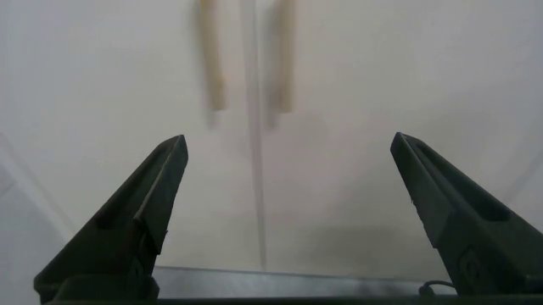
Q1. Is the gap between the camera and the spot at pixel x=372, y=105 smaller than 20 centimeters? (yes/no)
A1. No

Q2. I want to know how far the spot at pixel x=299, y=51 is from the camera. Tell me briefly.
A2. Close to 29.4 centimeters.

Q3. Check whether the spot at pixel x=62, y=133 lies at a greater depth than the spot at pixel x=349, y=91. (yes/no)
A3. Yes

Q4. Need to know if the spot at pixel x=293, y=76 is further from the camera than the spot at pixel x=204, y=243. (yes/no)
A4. No

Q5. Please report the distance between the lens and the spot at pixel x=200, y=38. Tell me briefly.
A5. 29.1 centimeters, roughly.

